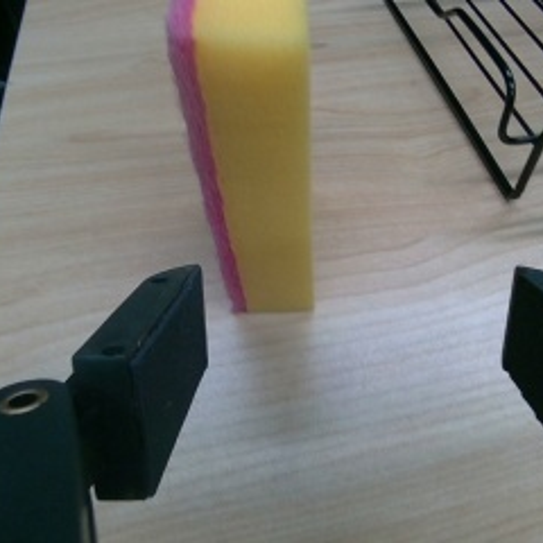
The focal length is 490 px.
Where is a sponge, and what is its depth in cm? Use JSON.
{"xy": [238, 39], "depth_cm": 10.0}
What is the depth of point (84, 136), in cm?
24.2
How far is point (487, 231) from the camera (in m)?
0.212
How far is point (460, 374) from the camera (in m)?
0.175
